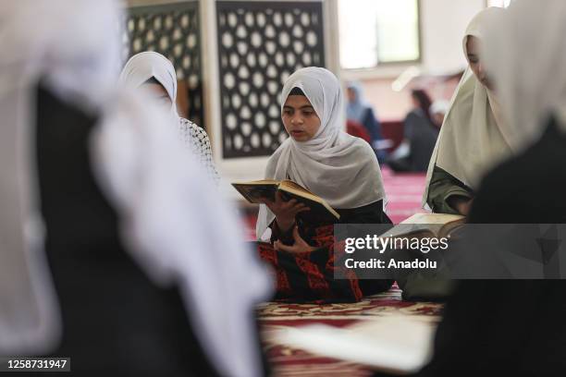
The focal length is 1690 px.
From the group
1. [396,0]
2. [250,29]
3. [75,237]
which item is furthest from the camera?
[396,0]

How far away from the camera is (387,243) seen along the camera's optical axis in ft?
17.0

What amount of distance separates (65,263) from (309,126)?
3906 millimetres

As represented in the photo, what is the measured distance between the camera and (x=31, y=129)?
1.64m

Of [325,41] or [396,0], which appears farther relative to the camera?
[396,0]

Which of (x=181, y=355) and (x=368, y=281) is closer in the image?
(x=181, y=355)

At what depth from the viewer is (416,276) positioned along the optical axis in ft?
16.8

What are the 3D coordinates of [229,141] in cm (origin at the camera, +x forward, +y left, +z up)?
(956, 30, 26)

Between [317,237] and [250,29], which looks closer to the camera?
[317,237]

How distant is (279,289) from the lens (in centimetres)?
535

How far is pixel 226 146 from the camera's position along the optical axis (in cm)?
953

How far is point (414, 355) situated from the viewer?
2350mm

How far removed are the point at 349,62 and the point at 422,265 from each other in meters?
15.3

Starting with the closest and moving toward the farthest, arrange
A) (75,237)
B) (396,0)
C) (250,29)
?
(75,237)
(250,29)
(396,0)

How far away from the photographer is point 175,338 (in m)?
1.74

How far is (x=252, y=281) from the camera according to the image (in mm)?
1805

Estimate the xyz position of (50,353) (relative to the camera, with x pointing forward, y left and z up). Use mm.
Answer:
(1694, 233, -165)

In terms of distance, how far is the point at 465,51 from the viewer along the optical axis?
5.21 meters

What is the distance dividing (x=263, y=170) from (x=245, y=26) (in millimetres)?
842

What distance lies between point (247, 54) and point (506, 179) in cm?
778

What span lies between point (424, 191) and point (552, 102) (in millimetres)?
3300

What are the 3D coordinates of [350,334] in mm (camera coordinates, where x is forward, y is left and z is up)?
(3398, -137, -293)

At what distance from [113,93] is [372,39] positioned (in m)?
18.6
